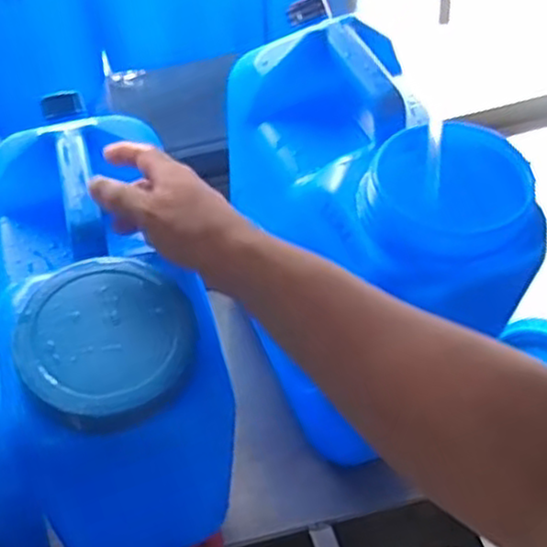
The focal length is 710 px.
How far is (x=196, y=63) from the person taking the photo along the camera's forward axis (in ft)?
3.25

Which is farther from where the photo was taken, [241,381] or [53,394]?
[241,381]

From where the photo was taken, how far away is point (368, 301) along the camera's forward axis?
1.332 feet

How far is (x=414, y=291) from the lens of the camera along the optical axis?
554 millimetres

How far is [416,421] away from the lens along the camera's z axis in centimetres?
39.5

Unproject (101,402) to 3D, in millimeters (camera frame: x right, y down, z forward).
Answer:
(-105, 79, 426)

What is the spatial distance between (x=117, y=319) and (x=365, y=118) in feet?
0.94

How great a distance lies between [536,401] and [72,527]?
0.43 m

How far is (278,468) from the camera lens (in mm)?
840

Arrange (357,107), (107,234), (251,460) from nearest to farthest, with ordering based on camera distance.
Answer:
(107,234) < (357,107) < (251,460)

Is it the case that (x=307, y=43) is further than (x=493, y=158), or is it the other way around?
(x=307, y=43)

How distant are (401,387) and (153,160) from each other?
23.0 centimetres

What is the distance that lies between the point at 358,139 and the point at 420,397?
30.1cm

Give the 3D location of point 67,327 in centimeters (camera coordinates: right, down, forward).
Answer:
(-13.5, 3.5, 45.4)

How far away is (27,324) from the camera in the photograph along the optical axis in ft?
1.47

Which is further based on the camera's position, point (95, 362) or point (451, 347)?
point (95, 362)

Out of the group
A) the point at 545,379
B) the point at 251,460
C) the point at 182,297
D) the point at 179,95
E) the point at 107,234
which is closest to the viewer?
the point at 545,379

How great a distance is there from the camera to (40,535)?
0.62m

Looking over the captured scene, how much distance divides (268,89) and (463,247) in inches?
9.14

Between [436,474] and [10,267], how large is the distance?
357 millimetres

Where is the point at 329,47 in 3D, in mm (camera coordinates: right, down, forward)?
(46, -193, 621)

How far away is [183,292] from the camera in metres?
0.48

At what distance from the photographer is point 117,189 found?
46.8 centimetres
